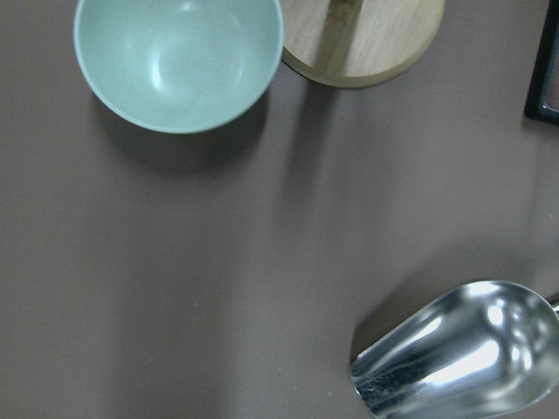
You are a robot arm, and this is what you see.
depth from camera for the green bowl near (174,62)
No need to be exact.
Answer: 31 cm
